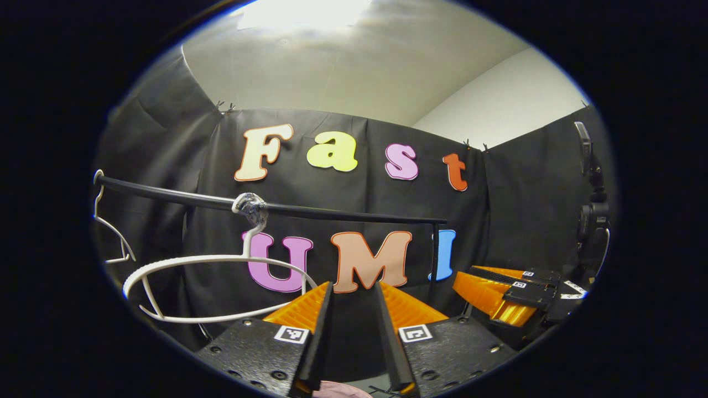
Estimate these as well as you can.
### How far away from the viewer does the spot at column 296, row 324 sit? Answer in millimeters. Just the number.
68

